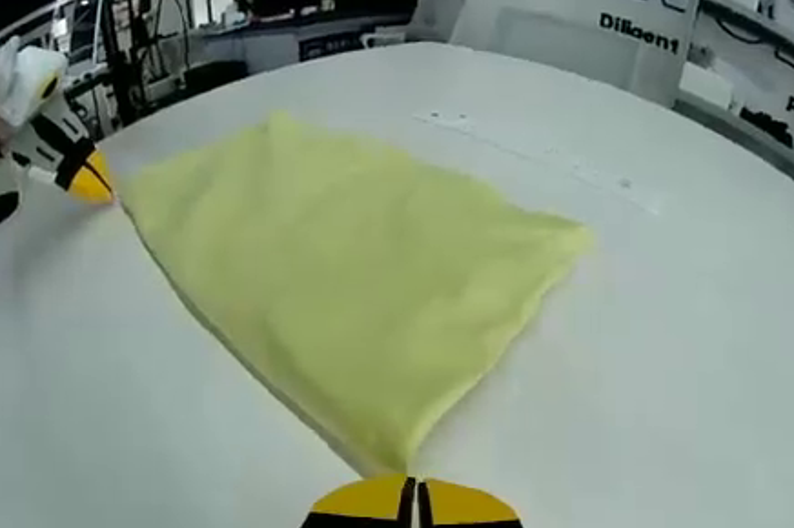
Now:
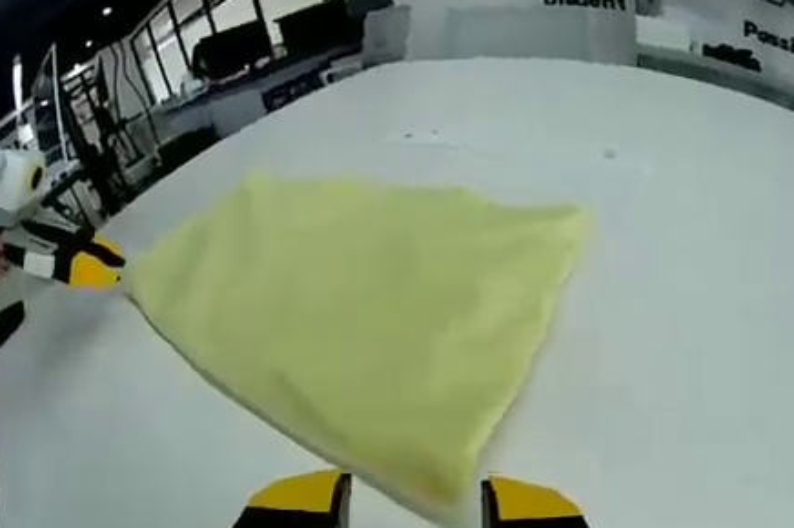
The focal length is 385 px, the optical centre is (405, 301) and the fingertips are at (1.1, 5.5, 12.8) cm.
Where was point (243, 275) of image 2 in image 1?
[244, 210]
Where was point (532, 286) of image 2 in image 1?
[519, 287]
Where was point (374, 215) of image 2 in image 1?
[384, 182]
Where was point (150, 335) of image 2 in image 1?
[139, 251]
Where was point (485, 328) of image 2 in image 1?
[466, 316]
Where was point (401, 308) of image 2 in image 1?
[391, 277]
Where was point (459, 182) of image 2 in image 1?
[474, 172]
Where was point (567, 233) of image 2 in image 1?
[566, 246]
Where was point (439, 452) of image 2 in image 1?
[395, 419]
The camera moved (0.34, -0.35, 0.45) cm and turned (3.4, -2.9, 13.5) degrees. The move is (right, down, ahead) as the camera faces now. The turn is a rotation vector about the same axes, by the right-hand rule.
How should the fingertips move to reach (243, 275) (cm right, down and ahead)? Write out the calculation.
Match in image 1: (244, 210)
Lens distortion: too large to triangulate
Depth by eye ≈ 26.4 cm
Right of the camera ≈ -11.9 cm
Down from the camera ≈ -1.9 cm
Offset = (right, down, depth) − fingertips = (-11.9, -1.9, 26.4) − (1.1, 5.5, 12.8) = (-13.0, -7.4, 13.6) cm
If I closed now, would that point be between the fingertips? no
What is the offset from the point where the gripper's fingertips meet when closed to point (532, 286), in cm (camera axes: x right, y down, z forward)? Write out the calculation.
Match in image 1: (519, 287)
Lens distortion: small
Corrected for the turn = (519, 287) rotated by (-3.4, 2.9, -13.5) degrees = (536, 281)
Parallax in y = 281 − 286 = -5 px, too small to triangulate
Depth by eye ≈ 20.0 cm
Right of the camera ≈ 6.9 cm
Down from the camera ≈ -0.8 cm
Offset = (right, down, depth) − fingertips = (6.9, -0.8, 20.0) − (1.1, 5.5, 12.8) = (5.8, -6.3, 7.2) cm
If I closed now, would that point be between the fingertips? no
